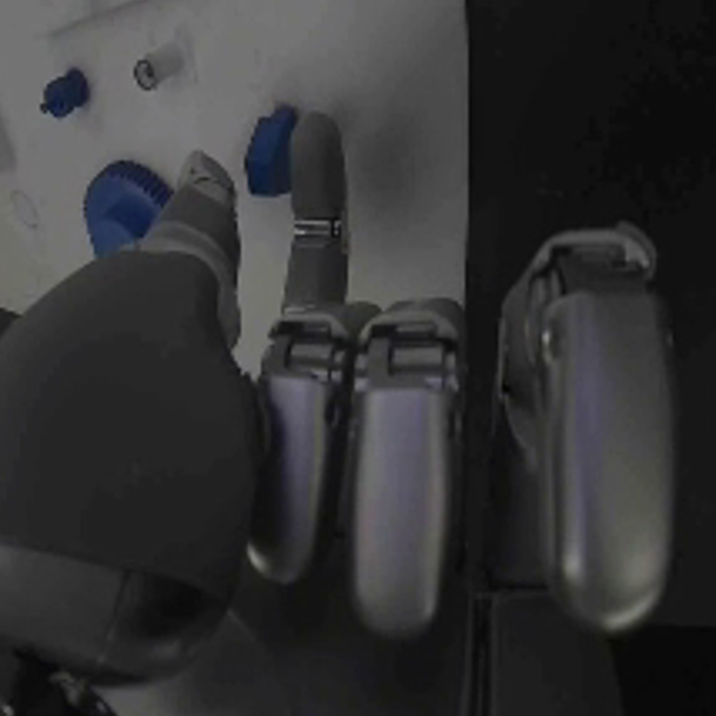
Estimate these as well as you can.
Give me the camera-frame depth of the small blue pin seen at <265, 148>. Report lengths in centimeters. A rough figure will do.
roughly 13 cm
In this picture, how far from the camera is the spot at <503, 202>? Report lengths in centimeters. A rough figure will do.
roughly 15 cm
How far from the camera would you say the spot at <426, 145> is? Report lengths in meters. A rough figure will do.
roughly 0.14 m
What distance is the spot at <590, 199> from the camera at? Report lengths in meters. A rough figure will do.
roughly 0.14 m
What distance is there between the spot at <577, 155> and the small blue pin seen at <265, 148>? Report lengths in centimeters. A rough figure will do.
roughly 10 cm
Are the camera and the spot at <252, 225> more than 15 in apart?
no
